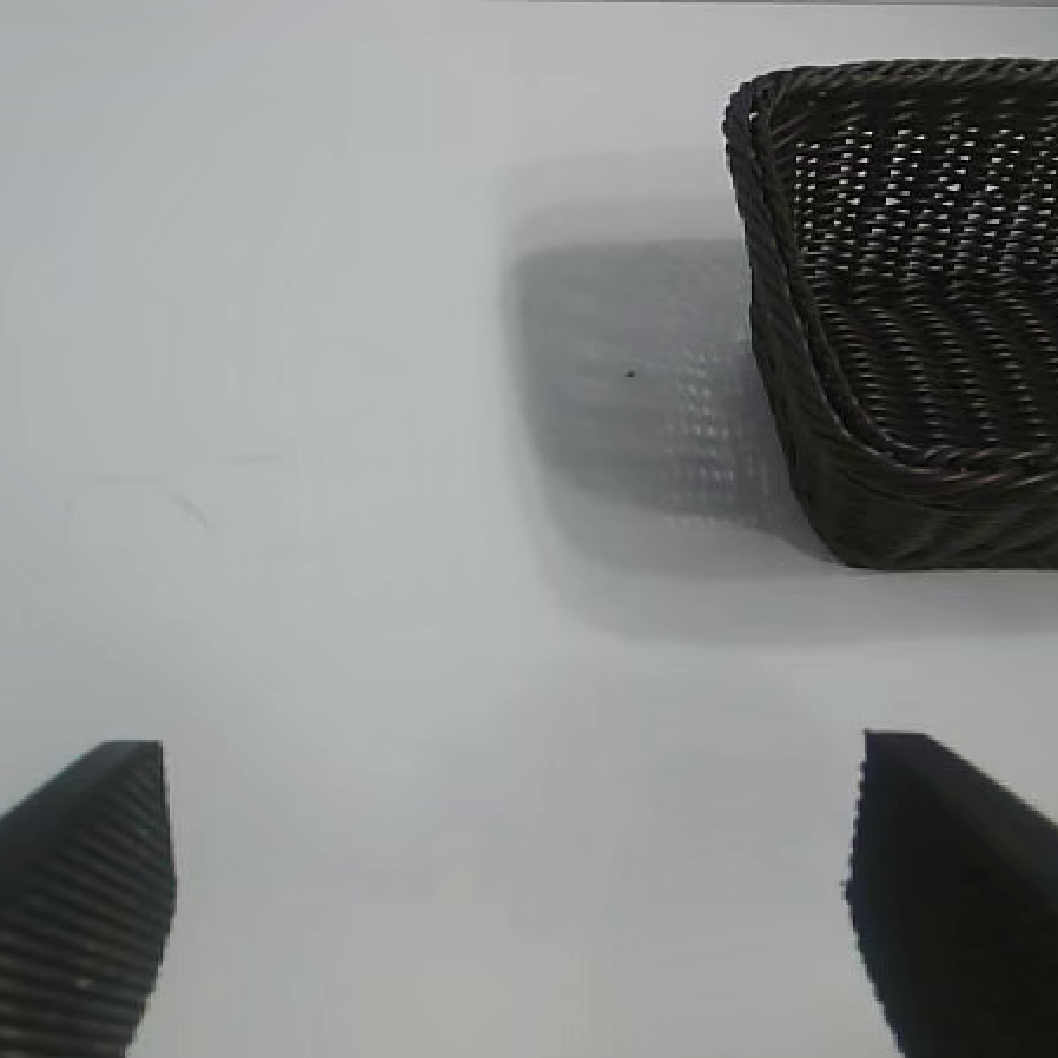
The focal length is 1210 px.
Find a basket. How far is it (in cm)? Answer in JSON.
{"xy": [1009, 248], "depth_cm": 50.2}
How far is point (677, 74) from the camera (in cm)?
62.5
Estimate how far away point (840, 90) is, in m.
0.44
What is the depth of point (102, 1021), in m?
0.10
